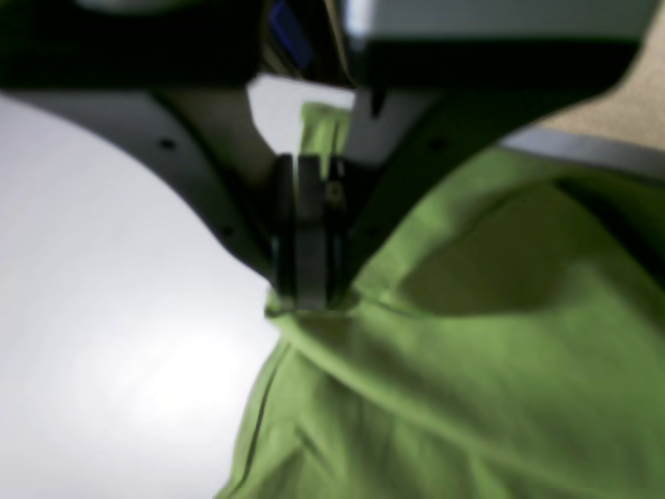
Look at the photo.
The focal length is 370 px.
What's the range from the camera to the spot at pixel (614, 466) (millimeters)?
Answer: 107
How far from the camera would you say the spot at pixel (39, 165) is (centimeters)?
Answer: 28.6
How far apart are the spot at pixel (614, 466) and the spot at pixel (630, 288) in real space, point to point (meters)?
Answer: 0.050
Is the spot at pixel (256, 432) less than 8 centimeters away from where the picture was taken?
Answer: no
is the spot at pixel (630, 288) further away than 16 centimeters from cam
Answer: no
